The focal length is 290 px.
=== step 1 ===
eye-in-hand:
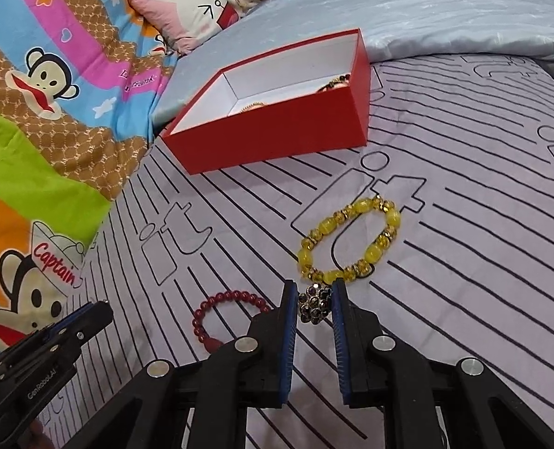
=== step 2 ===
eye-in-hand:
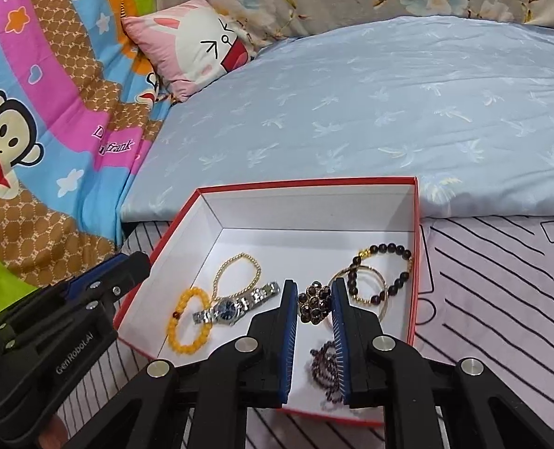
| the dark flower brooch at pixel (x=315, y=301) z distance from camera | 4.9 inches. |
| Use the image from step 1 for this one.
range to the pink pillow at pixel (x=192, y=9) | 30.8 inches. |
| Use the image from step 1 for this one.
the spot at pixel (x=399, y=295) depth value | 6.5 inches. |
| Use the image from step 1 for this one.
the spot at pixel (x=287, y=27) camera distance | 21.6 inches. |
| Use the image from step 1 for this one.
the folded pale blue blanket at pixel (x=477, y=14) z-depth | 12.0 inches. |
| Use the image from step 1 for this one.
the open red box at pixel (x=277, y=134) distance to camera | 10.7 inches. |
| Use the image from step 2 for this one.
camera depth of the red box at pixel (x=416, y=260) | 6.4 inches. |
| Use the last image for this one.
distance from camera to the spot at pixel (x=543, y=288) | 6.1 inches. |
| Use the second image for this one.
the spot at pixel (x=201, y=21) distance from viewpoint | 29.2 inches. |
